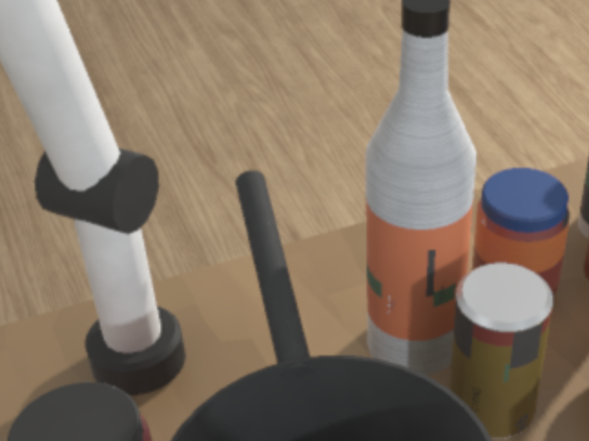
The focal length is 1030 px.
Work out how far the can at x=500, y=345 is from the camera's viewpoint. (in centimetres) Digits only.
67.1
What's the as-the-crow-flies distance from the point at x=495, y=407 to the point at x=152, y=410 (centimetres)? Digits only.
25.6
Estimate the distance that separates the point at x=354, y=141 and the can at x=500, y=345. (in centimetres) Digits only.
175.5
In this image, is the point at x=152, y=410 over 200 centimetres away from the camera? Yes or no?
No.
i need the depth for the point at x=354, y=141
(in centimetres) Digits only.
240.5
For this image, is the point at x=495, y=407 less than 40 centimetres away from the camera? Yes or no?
No.
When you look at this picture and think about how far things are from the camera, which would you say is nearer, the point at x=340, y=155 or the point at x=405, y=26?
point at x=405, y=26
